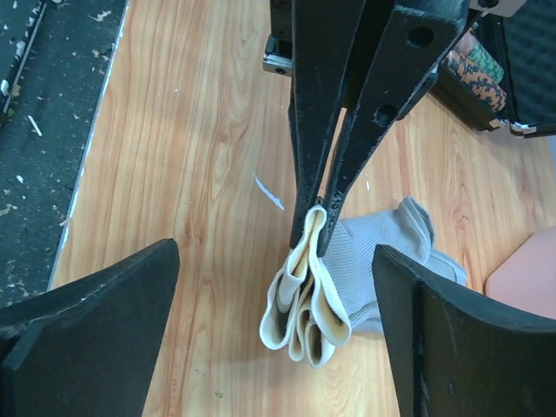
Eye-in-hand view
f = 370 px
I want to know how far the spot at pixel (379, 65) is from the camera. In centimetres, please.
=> Its depth is about 12.0 centimetres.
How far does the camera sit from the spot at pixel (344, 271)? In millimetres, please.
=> It's about 259 millimetres away.
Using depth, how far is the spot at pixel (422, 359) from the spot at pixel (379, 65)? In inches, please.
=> Just about 3.5 inches.
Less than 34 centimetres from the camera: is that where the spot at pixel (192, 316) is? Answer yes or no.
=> Yes.
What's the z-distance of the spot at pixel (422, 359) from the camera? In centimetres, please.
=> The spot at pixel (422, 359) sits about 9.2 centimetres away.
